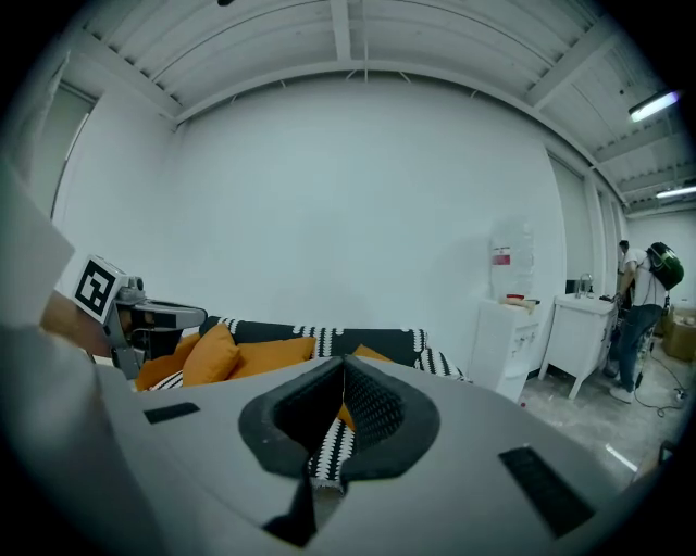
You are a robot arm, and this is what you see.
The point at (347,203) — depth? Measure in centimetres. 96.7
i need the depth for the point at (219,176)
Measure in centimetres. 102.6
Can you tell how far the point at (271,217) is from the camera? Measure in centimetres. 100.2
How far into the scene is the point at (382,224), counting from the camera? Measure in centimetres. 95.6
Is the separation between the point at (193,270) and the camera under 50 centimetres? No
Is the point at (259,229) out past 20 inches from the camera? Yes
